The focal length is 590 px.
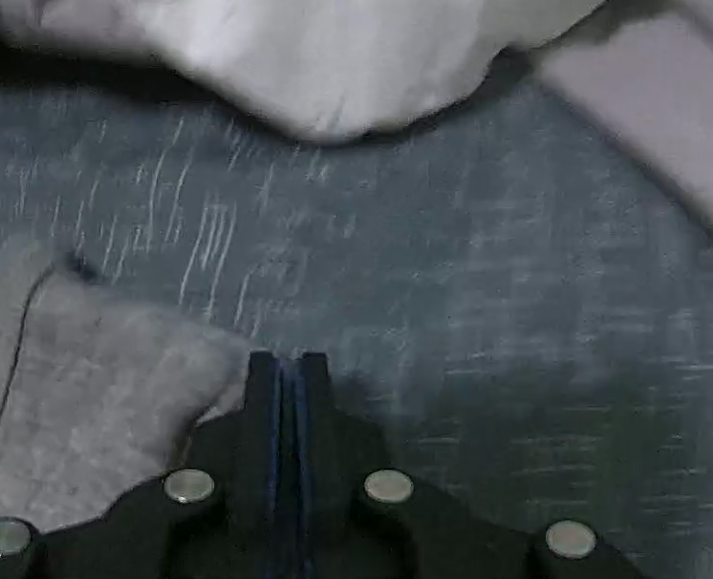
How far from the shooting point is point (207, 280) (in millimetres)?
147

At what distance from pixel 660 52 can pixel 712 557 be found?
0.527 ft

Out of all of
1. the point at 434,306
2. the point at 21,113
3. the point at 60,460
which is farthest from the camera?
the point at 21,113

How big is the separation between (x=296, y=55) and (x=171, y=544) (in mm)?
111

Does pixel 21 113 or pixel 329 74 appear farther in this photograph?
pixel 21 113

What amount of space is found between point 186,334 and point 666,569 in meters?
0.130

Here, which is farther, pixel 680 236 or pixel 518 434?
pixel 680 236

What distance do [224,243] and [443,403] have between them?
6.9 cm

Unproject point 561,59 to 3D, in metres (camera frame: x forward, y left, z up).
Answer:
(0.176, -0.070, 0.073)

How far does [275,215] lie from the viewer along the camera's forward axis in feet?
0.507

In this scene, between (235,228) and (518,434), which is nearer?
(518,434)

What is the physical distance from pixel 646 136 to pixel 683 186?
0.020 metres

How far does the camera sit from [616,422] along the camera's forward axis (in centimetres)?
13.2

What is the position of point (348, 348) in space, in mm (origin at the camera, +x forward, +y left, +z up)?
(140, 2, -14)

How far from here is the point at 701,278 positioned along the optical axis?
0.147m

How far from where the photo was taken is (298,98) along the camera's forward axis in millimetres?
141

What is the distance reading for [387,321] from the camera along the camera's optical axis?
143 millimetres

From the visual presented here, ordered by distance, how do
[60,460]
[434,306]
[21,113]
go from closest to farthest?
[60,460] < [434,306] < [21,113]

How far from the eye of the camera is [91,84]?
17.6 centimetres

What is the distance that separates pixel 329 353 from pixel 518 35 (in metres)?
0.106

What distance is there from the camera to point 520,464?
12.9 cm

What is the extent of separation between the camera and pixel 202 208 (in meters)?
0.155

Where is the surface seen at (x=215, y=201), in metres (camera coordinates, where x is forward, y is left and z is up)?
(0.156, 0.038, 0.024)
